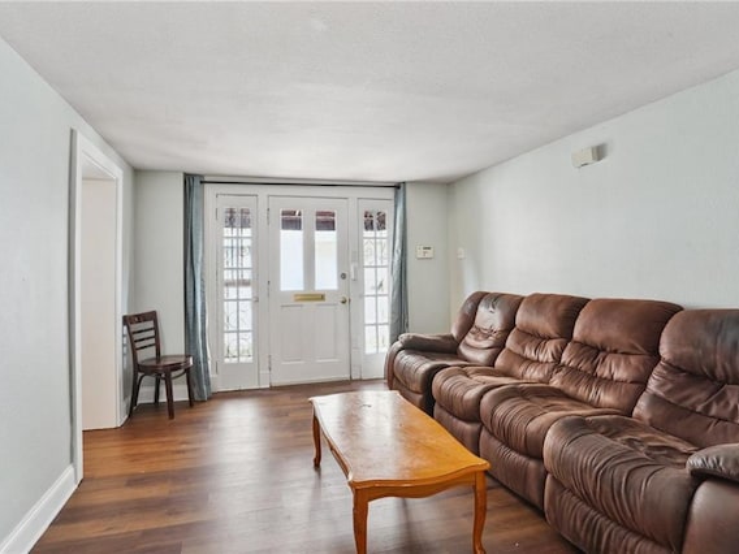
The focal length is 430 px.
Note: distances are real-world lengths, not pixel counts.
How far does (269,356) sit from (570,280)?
305cm

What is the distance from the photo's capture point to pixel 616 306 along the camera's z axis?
2.76 metres

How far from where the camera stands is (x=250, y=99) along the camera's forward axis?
8.07ft

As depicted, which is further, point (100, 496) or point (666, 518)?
point (100, 496)

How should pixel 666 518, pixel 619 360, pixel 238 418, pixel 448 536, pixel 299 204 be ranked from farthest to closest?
pixel 299 204, pixel 238 418, pixel 619 360, pixel 448 536, pixel 666 518

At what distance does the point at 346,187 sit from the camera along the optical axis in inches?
193

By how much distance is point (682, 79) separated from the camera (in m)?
2.42

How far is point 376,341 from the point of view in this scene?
16.7 feet

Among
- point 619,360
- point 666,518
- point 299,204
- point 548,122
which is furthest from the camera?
point 299,204

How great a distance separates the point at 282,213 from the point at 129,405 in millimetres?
2382

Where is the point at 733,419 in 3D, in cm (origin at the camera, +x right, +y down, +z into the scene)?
(162, 64, 200)

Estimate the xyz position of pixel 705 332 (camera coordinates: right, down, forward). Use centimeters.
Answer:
(165, 27, 220)

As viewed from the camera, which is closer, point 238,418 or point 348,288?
point 238,418

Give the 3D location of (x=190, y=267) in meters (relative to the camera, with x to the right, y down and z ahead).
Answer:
(-1.79, -0.10, 4.24)

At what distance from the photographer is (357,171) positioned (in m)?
4.37

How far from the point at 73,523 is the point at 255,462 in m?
1.03

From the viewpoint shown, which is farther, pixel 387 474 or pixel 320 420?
pixel 320 420

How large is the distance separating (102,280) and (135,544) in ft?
7.10

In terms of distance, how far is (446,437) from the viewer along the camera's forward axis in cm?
216

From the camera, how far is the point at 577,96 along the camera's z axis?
2.61 metres

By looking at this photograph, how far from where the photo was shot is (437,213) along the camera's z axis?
5.20 meters

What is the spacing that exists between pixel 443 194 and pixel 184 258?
9.87 ft

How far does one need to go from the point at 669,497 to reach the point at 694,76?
6.98 feet
